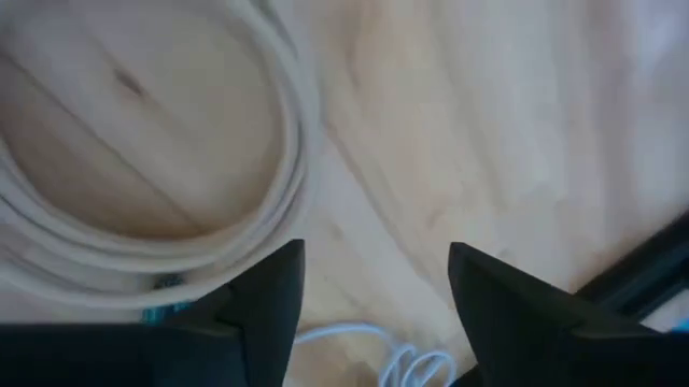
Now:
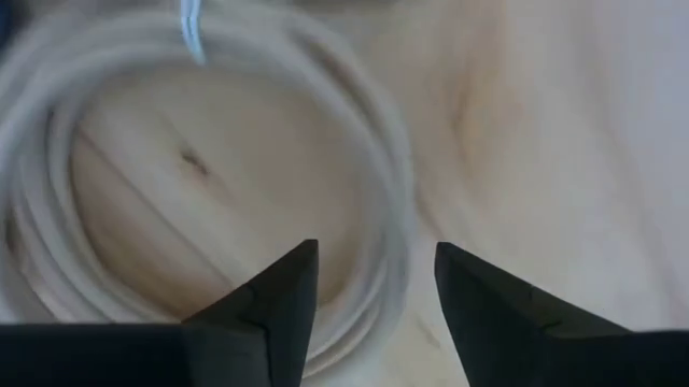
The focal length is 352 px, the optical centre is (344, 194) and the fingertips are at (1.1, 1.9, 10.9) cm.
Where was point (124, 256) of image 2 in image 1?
[58, 178]
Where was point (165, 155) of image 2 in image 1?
[100, 78]
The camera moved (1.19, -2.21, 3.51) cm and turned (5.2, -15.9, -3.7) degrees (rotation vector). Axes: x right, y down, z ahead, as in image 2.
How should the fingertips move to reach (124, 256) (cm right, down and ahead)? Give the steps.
Match in image 1: (58, 178)
Lens distortion: small
With the camera's turn undone = (58, 178) rotated by (-5.2, 15.9, 3.7) degrees = (194, 197)
Disparity in x = 194 - 124 = 70 px
Pixels from centre = 194 - 344 = -150 px
Depth = (focal length × move right - pixels from centre × move ahead) / disparity = (352 × 1.19 - (-150) × 3.51) / 70 = (418.88 - (-526.5)) / 70 = 945.38 / 70 = 13.5 cm
Right of the camera = (x - centre x) × depth / focal length = (124 - 344) × 13.5 / 352 = -8.4 cm
Down from the camera = (y - centre y) × depth / focal length = (256 - 194) × 13.5 / 352 = 2.4 cm
Offset = (right, down, depth) - fingertips = (-8.4, 2.4, 13.5) - (1.1, 1.9, 10.9) = (-9.5, 0.5, 2.6) cm
Is that point where the fingertips would close? no
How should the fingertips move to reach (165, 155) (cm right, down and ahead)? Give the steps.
Match in image 1: (100, 78)
Lens distortion: small
With the camera's turn undone = (100, 78) rotated by (-5.2, 15.9, 3.7) degrees = (233, 115)
Disparity in x = 233 - 165 = 68 px
Pixels from centre = 233 - 344 = -111 px
Depth = (focal length × move right - pixels from centre × move ahead) / disparity = (352 × 1.19 - (-111) × 3.51) / 68 = (418.88 - (-389.61)) / 68 = 808.49 / 68 = 11.9 cm
Right of the camera = (x - centre x) × depth / focal length = (165 - 344) × 11.9 / 352 = -6.1 cm
Down from the camera = (y - centre y) × depth / focal length = (155 - 194) × 11.9 / 352 = -1.3 cm
Offset = (right, down, depth) - fingertips = (-6.1, -1.3, 11.9) - (1.1, 1.9, 10.9) = (-7.2, -3.2, 1.0) cm
Is that point where the fingertips would close? no
